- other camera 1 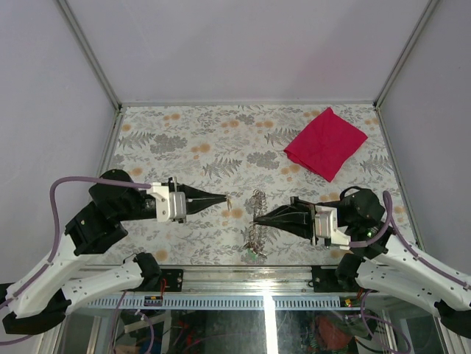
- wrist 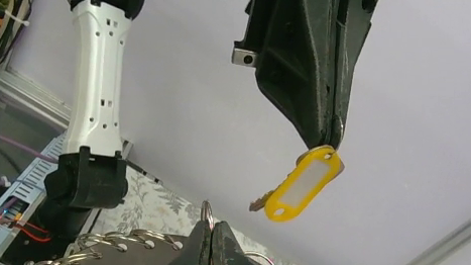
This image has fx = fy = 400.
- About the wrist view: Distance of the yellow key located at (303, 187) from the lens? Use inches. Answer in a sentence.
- Looking through the camera, the yellow key located at (303, 187) is about 7.6 inches away.
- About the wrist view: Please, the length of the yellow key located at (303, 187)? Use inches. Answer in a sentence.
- From one end to the other, the yellow key located at (303, 187) is roughly 1.8 inches.
